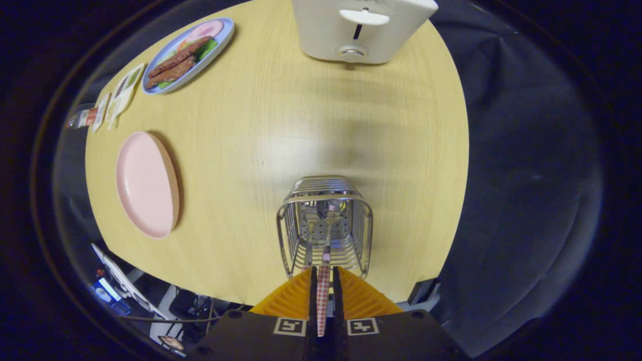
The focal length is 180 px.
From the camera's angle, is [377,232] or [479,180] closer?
[377,232]

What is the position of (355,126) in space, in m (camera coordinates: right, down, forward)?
(0.043, -0.081, 0.226)

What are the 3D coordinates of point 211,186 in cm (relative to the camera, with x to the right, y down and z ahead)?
(-16.0, 0.7, 23.4)

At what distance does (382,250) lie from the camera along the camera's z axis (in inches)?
9.89

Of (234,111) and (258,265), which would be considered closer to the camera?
(234,111)

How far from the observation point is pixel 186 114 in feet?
0.704

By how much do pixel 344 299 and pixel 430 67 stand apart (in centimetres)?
36.2

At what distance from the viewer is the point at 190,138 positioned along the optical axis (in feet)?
0.727

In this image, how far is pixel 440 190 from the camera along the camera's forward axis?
0.791ft

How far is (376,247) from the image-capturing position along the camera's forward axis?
0.821 ft

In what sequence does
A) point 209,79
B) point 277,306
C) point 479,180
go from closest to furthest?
point 277,306 → point 209,79 → point 479,180

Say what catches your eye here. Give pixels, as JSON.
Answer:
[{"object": "pink plate", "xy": [146, 184]}, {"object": "utensil", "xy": [323, 301]}, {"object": "wire cutlery holder", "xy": [325, 230]}]

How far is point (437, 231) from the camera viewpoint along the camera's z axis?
0.250m

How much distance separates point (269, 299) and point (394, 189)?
21.5 centimetres

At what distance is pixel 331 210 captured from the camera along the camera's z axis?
0.228 m

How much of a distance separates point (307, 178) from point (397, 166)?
0.399 feet

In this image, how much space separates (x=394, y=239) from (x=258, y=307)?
231 mm

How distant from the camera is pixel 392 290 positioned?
10.53 inches
